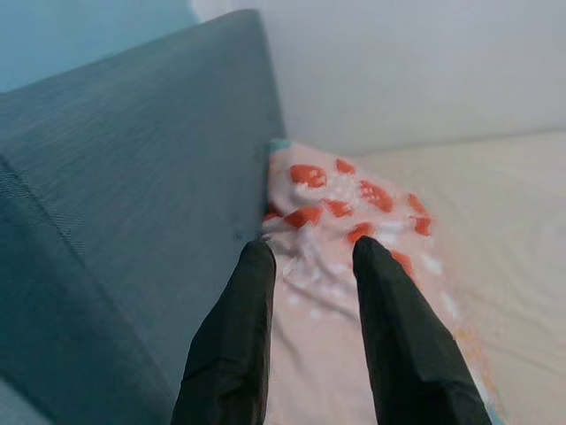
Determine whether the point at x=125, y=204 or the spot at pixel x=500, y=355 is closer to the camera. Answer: point at x=125, y=204
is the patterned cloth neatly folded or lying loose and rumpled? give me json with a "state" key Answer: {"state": "loose and rumpled"}
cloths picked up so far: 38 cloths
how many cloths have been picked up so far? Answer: 38 cloths have been picked up so far.
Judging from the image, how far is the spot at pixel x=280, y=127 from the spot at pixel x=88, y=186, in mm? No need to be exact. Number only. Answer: 788
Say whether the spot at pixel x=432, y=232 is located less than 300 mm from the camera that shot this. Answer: No
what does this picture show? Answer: a dark two-fingered gripper is held open over a pale pink cloth with orange-red spots, beside a blue-grey fabric-covered piece.
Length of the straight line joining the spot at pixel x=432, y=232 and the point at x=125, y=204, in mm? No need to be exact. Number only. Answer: 518
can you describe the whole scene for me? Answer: a big blue-grey fabric-covered panel or piece of furniture fills the left side, with a pink cloth with orange-red shapes lying next to it. the surface on the right is pale and there's a whitish wall behind. two dark gripper fingers reach in from the bottom.
